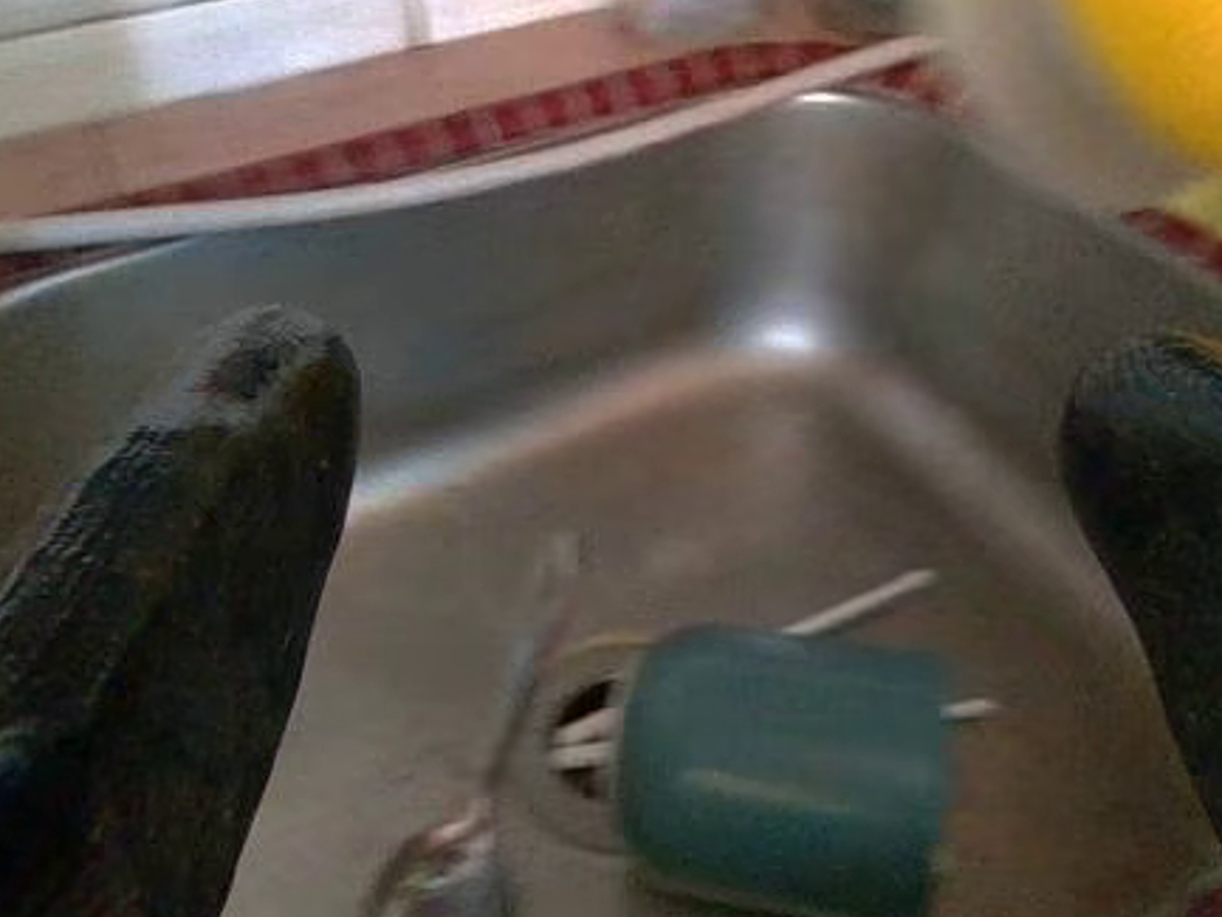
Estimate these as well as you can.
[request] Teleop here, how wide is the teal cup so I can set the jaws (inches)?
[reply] 3.6
